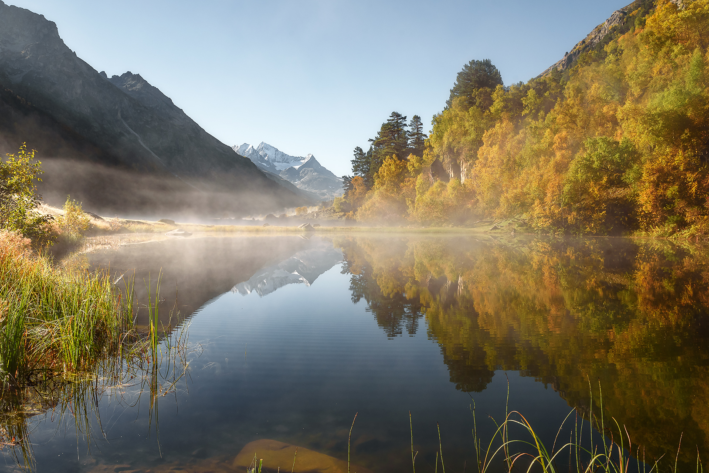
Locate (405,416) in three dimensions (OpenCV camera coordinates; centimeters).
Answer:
(73, 265, 559)

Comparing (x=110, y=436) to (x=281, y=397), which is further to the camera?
(x=281, y=397)

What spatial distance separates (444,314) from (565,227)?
4211 centimetres

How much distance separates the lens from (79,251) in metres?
25.1

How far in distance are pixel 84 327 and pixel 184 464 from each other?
416 centimetres

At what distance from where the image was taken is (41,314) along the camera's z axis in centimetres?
672

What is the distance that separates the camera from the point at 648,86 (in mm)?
42769

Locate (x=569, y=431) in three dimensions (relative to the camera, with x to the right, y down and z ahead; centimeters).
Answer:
(283, 259, 517)

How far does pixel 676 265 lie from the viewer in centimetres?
1943

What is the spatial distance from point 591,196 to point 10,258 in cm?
4696

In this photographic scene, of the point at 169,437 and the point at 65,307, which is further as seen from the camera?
the point at 65,307

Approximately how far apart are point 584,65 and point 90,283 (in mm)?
72748

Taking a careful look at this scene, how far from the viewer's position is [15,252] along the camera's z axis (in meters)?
9.12

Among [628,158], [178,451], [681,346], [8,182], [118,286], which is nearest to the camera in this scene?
[178,451]

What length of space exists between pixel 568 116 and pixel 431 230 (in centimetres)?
2544

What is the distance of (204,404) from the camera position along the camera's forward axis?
18.9 ft

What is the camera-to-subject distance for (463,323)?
34.5 ft

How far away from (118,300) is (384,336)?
7.49 metres

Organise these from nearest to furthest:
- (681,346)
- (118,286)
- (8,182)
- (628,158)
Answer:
(681,346) < (118,286) < (8,182) < (628,158)

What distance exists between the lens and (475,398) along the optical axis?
618 cm

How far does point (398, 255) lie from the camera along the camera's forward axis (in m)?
28.5

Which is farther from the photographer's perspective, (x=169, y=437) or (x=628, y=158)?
(x=628, y=158)

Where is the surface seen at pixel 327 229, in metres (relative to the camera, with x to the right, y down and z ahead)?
(-5.64, -1.28, 79.46)
